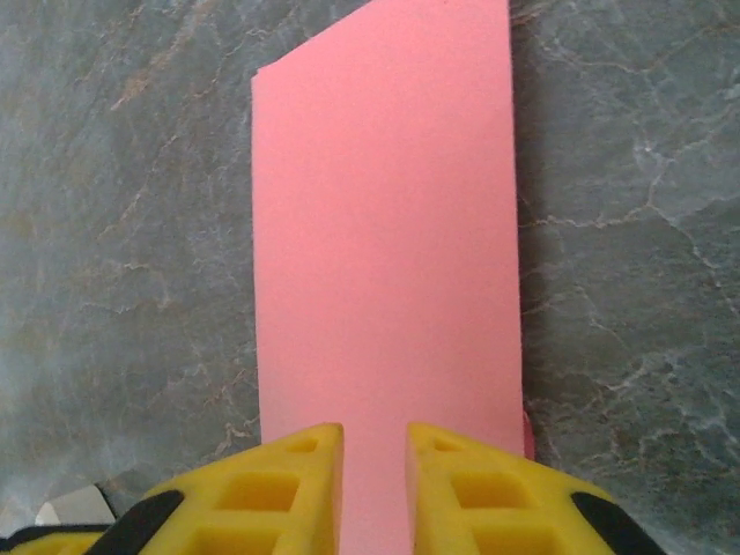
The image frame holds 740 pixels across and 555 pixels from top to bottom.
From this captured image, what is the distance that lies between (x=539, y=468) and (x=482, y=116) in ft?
0.256

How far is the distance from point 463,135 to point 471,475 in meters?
0.078

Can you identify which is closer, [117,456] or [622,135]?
[622,135]

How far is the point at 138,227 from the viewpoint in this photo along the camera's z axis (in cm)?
21.4

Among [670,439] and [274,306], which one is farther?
[274,306]

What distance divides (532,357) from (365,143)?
73 millimetres

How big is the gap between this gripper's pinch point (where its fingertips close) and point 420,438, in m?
0.015

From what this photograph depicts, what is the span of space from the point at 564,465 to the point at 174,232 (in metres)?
0.172

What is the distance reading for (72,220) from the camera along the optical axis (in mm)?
260

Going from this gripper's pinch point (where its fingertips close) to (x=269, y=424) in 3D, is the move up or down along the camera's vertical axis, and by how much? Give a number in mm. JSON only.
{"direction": "down", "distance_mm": 19}

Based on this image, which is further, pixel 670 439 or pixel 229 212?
pixel 229 212

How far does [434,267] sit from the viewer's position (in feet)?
0.389

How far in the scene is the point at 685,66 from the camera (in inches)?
3.38

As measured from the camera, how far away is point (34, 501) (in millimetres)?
328

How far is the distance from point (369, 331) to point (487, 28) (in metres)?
0.084

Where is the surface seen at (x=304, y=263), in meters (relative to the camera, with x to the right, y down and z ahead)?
(-0.023, -0.003, 0.148)

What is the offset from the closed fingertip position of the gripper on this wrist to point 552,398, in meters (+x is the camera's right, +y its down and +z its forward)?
(0.041, -0.006, 0.011)

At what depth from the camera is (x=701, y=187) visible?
0.280 feet

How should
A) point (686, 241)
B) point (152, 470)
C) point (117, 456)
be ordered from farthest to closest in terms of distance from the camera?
point (117, 456) > point (152, 470) > point (686, 241)

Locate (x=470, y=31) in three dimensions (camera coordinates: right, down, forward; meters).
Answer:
(0.023, -0.058, 0.108)

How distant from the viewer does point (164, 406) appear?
20.9cm

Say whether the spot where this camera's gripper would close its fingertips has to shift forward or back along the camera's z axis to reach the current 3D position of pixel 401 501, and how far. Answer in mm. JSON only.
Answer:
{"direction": "forward", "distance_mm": 34}

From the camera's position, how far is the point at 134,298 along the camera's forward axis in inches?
8.65

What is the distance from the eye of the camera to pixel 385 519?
0.432 feet

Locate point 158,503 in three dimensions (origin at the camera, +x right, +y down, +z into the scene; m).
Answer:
(-0.029, 0.031, 0.061)

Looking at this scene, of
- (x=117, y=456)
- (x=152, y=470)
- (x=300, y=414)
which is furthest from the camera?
(x=117, y=456)

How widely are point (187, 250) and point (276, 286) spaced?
0.187 ft
